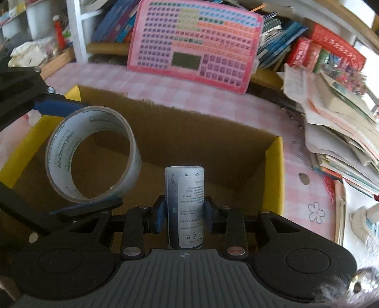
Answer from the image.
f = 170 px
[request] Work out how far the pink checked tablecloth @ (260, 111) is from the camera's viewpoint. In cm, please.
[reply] Depth: 36.9cm.
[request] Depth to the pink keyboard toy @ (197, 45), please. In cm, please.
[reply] The pink keyboard toy @ (197, 45) sits about 36.2cm away.
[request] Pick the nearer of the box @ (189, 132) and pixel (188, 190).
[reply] Pixel (188, 190) is the nearer one.
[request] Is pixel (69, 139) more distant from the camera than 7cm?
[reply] Yep.
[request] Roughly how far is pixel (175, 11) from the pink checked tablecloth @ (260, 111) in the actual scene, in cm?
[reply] Looks like 32.3cm.
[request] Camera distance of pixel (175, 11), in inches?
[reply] Approximately 12.9in.
